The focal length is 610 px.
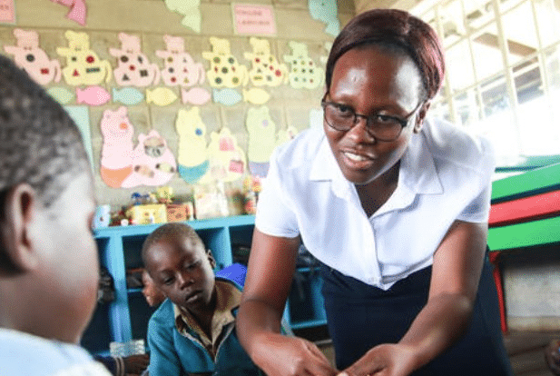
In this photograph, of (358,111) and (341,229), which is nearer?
(358,111)

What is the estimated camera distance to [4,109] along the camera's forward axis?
507 millimetres

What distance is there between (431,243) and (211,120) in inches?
145

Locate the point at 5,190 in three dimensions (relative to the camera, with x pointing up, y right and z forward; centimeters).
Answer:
(0, -23, 50)

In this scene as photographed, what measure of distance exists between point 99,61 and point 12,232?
4383 millimetres

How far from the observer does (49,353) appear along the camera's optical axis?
0.46 m

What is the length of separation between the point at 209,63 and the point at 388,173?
373 centimetres

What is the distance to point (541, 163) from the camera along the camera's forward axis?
3114mm

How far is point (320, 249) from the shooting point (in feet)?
4.88

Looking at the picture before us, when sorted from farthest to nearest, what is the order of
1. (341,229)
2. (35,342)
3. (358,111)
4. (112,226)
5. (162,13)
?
(162,13) → (112,226) → (341,229) → (358,111) → (35,342)

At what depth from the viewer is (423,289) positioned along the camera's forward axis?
4.81 feet

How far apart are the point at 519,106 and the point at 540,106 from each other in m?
0.15

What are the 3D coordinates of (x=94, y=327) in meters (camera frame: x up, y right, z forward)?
(-1.01, -1.34, 4.35)

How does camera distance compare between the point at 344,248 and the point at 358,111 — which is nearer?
the point at 358,111

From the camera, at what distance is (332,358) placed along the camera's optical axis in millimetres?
3633

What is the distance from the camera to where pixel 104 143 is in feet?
14.9

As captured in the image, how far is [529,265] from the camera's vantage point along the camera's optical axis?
371 centimetres

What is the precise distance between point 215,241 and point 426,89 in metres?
3.22

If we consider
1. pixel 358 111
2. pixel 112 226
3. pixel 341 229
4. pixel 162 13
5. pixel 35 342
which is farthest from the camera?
pixel 162 13

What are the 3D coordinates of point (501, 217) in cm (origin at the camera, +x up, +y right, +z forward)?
(-14, 106, 294)

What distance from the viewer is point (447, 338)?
120cm

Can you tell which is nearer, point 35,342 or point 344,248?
point 35,342

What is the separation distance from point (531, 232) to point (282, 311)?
179 cm
